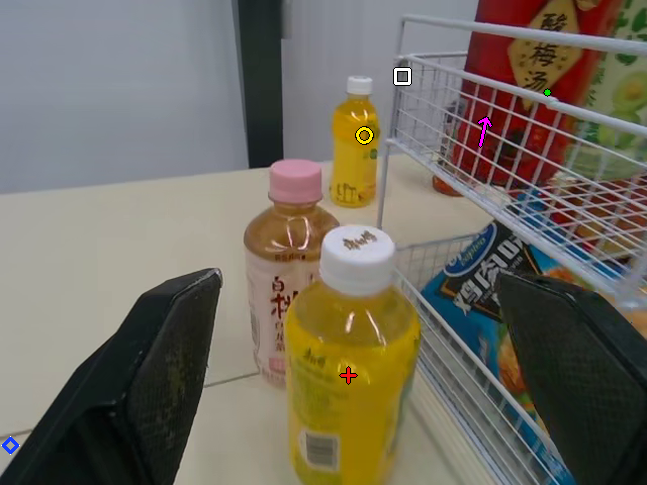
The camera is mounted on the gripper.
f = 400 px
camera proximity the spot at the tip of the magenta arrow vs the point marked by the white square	The spot at the tip of the magenta arrow.
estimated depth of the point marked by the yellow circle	47 cm.
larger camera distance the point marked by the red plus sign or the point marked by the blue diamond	The point marked by the blue diamond.
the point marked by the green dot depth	19 cm.
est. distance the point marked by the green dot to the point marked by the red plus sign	16 cm.
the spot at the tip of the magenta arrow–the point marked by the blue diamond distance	33 cm.
